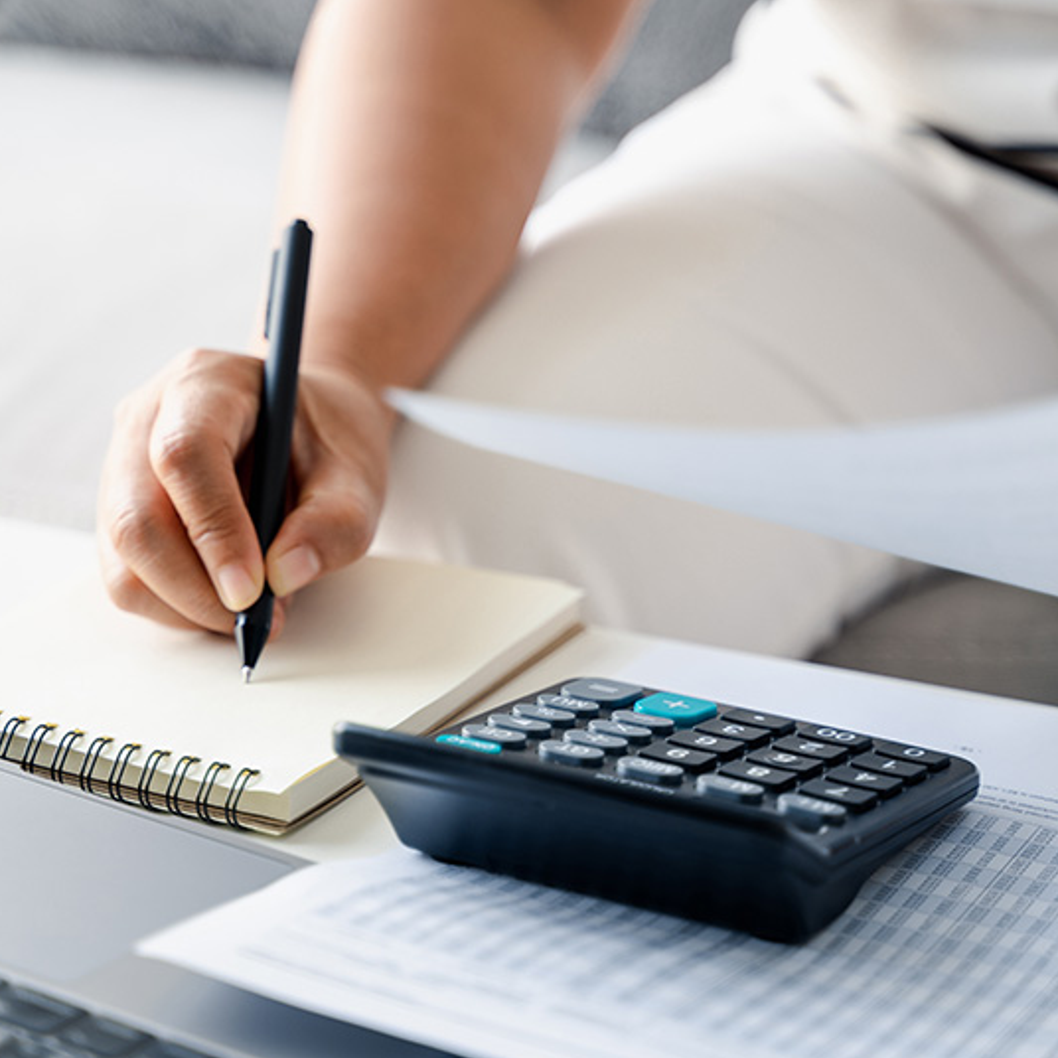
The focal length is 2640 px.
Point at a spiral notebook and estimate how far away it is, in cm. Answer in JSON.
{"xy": [204, 705], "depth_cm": 71.1}
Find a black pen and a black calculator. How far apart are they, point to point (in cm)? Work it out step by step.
Black pen: at (273, 423), depth ≈ 77.3 cm
Black calculator: at (662, 802), depth ≈ 59.0 cm
Difference across the image ≈ 13.7 cm
Depth difference = 77.3 − 59.0 = 18.3 cm
Straight-line distance = √(difference across the image² + depth difference²) = √(13.7² + 18.3²) = 22.9 cm
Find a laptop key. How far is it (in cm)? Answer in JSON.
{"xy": [30, 1009], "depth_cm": 57.7}
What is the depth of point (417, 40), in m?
0.99
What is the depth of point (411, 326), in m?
0.90
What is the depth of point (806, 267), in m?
0.96
